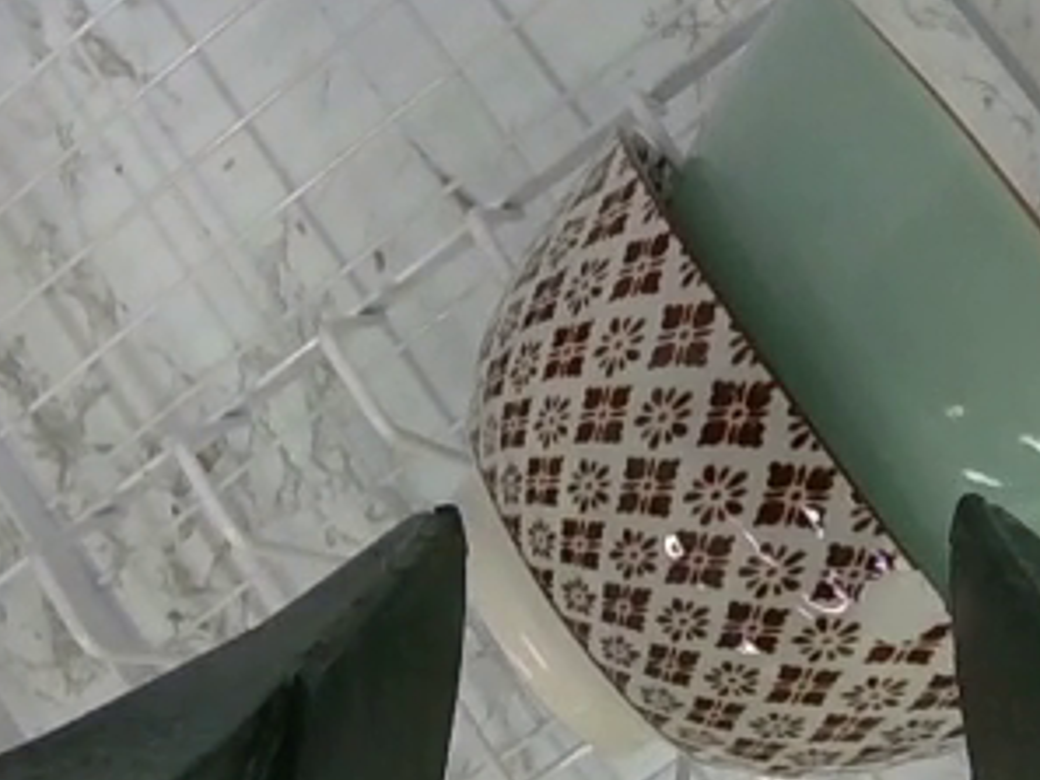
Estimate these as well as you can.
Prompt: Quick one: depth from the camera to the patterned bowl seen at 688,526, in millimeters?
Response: 177 mm

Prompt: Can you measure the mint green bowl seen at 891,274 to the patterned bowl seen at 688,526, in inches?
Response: 1.6 in

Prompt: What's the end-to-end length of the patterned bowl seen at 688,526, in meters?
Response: 0.087 m

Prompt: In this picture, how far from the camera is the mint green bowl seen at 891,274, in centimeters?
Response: 17.0 cm

